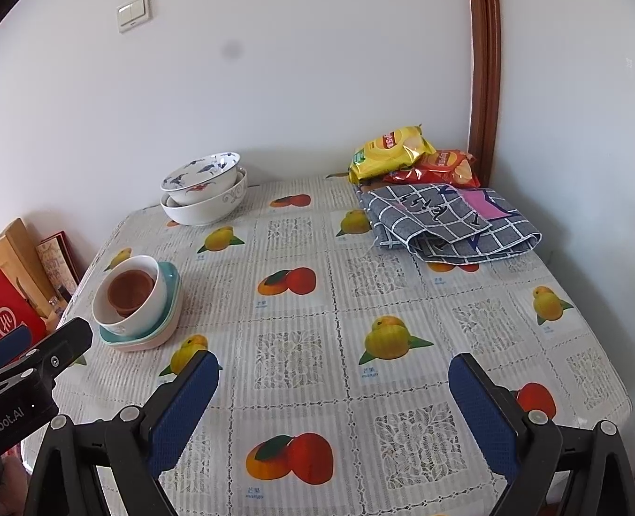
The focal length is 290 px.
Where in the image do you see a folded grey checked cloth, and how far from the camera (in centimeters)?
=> (446, 226), 42.9cm
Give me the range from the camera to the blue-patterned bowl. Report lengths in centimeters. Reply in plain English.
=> Looks like 62.7cm.
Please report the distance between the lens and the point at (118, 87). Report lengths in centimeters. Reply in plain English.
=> The camera is 49.8cm from the point at (118, 87).
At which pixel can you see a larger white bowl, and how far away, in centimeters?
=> (203, 209), 51.2cm
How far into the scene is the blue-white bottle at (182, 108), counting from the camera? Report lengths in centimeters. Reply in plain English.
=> I can't see the blue-white bottle here.
